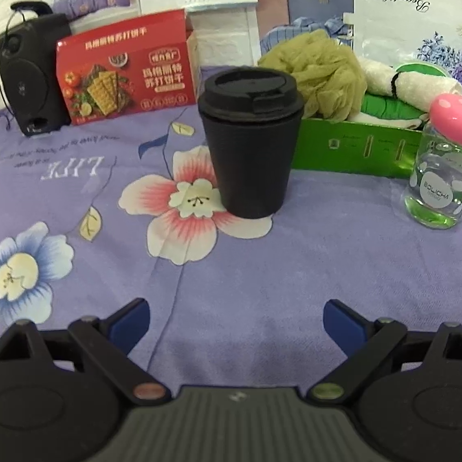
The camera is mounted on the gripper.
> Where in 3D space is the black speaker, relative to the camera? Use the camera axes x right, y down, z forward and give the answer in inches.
(-14.3, -10.5, 14.6)
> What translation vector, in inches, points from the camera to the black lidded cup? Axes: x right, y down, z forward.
(0.3, -2.5, 8.5)
